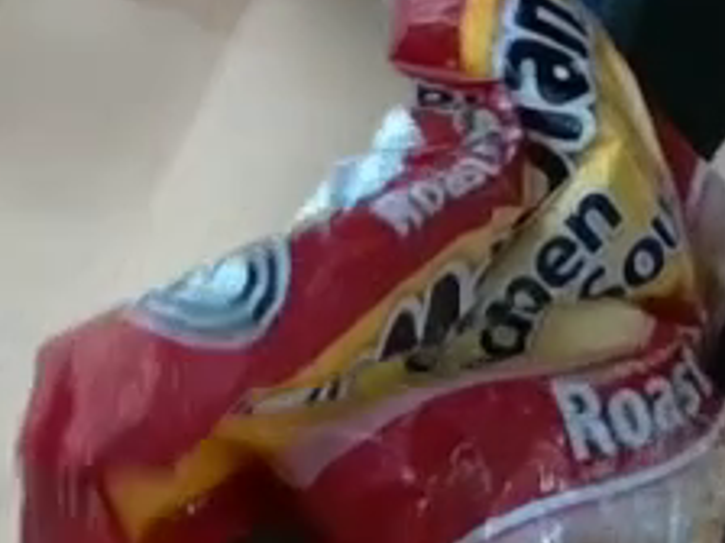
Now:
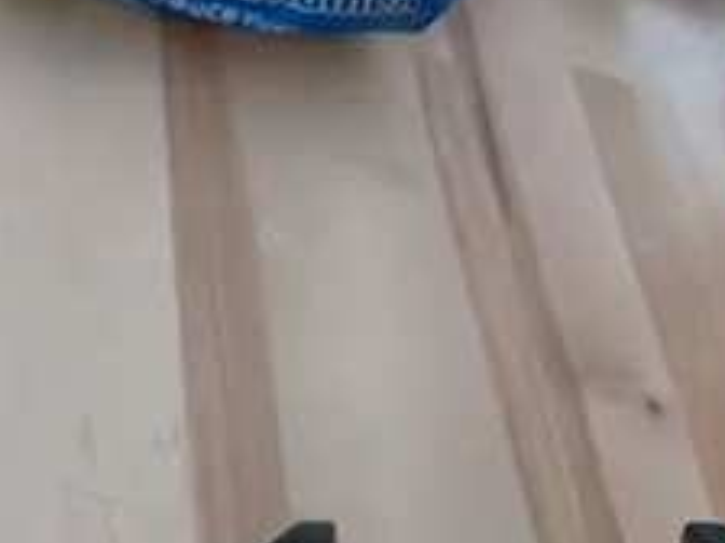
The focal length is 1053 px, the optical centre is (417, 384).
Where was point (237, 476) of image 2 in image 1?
hidden
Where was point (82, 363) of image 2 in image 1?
hidden
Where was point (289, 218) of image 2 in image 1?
hidden
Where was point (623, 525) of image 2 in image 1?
out of view
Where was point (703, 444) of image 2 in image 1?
out of view
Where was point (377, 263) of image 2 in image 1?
hidden
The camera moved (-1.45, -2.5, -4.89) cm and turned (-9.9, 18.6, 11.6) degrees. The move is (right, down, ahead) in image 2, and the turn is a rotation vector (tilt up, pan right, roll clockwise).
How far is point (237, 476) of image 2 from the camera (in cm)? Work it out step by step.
Match in image 1: hidden, so can't triangulate
Depth by eye ≈ 19.5 cm
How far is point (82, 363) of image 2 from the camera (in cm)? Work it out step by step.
Match in image 1: hidden, so can't triangulate
Depth by eye ≈ 19.2 cm
